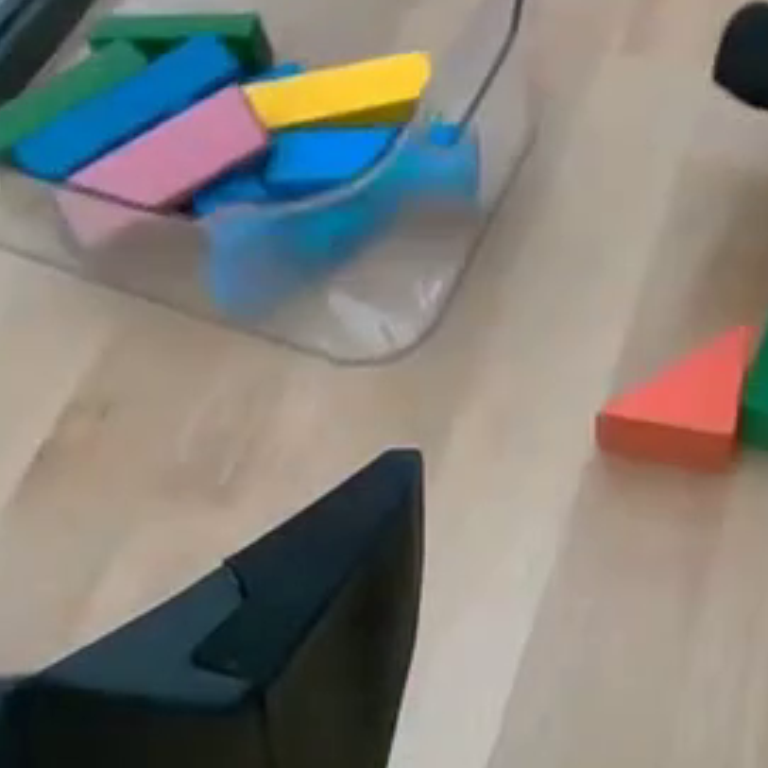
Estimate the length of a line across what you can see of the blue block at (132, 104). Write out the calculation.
Real size ≈ 9.0 cm
Edge pixels: (23, 168), (227, 51)
Size in pixels = √((227 - 23)² + (168 - 51)²) = 235 px
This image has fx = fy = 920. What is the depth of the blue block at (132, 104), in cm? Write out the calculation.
Depth = focal length × real size / size in pixels = 920 × 9.0 / 235 = 35.2 cm
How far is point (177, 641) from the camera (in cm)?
6.3
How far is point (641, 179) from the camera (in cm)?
36.0
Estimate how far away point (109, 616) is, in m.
0.292
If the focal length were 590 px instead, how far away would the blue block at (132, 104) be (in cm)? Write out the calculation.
Depth = focal length × real size / size in pixels = 590 × 9.0 / 235 = 22.6 cm
